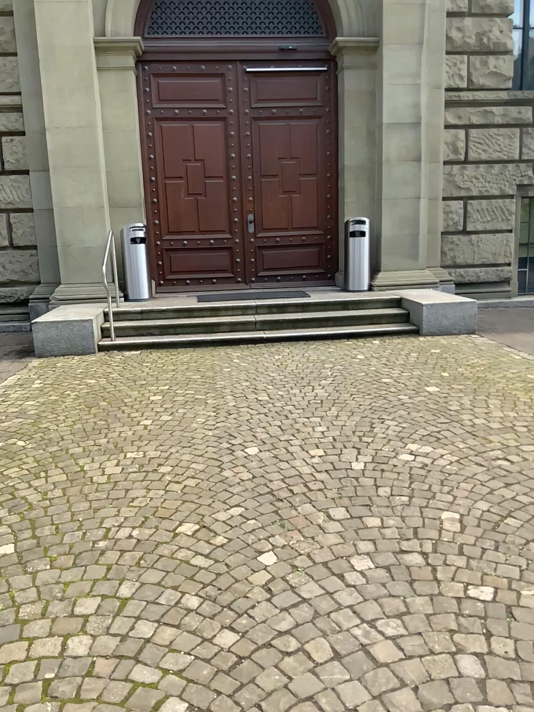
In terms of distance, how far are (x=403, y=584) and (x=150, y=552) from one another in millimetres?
1117

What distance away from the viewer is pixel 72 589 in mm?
2496

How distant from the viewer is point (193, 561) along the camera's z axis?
8.78ft

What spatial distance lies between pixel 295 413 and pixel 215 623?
8.19 feet

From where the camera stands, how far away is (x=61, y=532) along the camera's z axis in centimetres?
295

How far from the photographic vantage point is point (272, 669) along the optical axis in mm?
2040

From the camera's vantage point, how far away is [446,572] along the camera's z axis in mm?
2549

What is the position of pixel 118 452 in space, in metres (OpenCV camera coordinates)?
(-0.96, 0.63, 3.94)

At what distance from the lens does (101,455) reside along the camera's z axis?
12.8 ft

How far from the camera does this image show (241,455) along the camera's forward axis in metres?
3.84

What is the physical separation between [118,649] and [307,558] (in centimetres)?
89

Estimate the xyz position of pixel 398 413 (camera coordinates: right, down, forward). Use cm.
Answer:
(99, 43, 460)

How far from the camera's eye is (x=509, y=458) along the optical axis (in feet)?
12.3

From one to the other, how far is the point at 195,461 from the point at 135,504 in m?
0.62

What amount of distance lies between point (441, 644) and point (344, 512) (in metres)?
0.99

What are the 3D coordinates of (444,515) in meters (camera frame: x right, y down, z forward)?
(0.88, 0.79, 3.02)

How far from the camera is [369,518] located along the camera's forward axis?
302 centimetres

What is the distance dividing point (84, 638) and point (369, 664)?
1.01m
